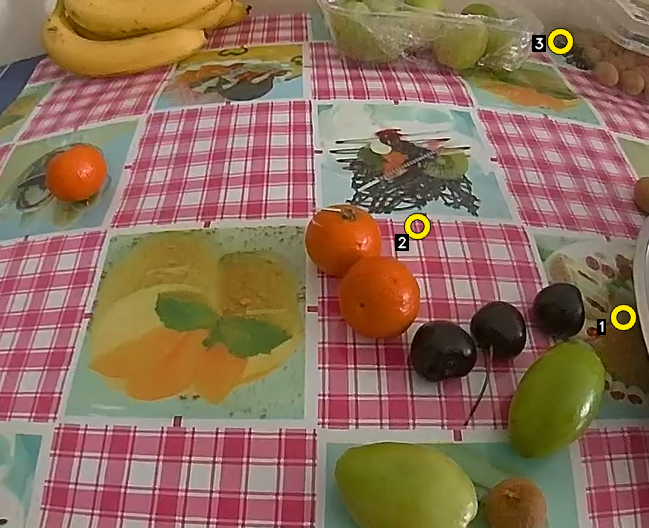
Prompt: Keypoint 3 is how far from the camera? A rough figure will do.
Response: about 490mm

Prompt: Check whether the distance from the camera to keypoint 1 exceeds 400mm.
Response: no

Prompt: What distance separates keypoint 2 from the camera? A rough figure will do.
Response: about 279mm

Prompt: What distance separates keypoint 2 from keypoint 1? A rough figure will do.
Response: about 131mm

